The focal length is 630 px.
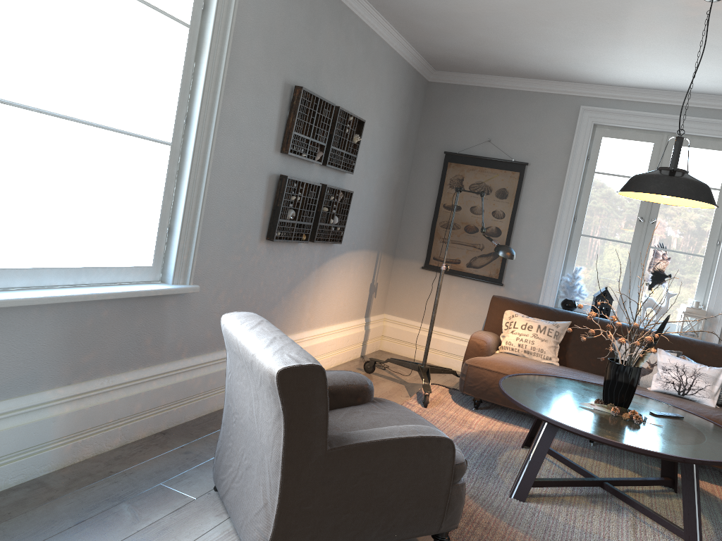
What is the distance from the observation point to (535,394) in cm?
347

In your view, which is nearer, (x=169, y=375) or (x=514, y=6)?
(x=169, y=375)

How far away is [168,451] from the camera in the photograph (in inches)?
119

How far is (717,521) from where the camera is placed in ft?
11.1

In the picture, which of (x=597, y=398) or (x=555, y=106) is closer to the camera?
(x=597, y=398)

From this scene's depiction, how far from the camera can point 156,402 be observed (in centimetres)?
316

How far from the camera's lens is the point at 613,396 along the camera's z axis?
340cm

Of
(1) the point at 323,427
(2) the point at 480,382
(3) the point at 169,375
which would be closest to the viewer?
(1) the point at 323,427

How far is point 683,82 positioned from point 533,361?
2.46 m

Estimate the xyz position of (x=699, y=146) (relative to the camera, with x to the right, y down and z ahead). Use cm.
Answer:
(280, -99, 516)

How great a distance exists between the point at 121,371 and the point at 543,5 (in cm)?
317

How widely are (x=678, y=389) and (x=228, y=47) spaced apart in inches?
145

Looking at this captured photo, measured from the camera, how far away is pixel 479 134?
5.83 metres

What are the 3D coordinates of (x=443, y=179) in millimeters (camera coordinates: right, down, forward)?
(777, -819, 5916)

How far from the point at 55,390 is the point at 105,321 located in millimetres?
356

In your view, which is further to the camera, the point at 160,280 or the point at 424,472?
the point at 160,280

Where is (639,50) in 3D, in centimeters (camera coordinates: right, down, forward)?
(191, -148, 428)

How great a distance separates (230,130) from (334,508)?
6.71ft

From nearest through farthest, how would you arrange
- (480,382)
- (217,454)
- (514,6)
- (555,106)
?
1. (217,454)
2. (514,6)
3. (480,382)
4. (555,106)

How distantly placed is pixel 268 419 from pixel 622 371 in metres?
2.11

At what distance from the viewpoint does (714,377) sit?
432 centimetres

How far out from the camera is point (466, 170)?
5.83 metres

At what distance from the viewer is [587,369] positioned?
4.84 metres
